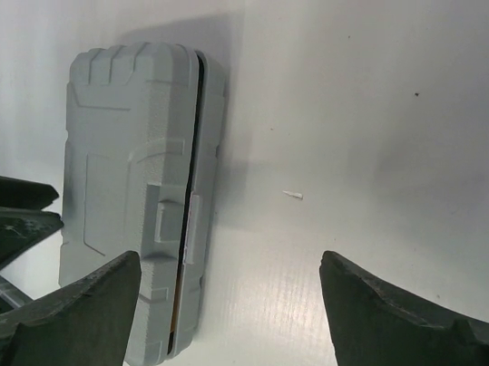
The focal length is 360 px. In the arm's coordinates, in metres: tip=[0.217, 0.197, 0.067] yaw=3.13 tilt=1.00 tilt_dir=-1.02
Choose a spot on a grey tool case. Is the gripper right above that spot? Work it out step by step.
Grey tool case: pixel (145, 103)
Where the gripper would land: (300, 239)
Gap right in the image ~ -0.071 m
Gap up in the image ~ 0.075 m
Image right, in the arm's axes = (cos(yaw), sin(yaw)) = (cos(3.13), sin(3.13)) = (-1.000, 0.012)
Image up, in the arm's axes = (-sin(yaw), cos(yaw)) = (-0.012, -1.000)
Move = gap right * image right + gap up * image up = -0.071 * (-1.000, 0.012) + 0.075 * (-0.012, -1.000) = (0.070, -0.076) m
Goal = tip + move = (0.217, 0.197) + (0.070, -0.076) = (0.287, 0.121) m
Length of the move = sqrt(0.070**2 + (-0.076)**2) = 0.103 m
Lined up (within 0.02 m)? 0.103 >= 0.02, so no
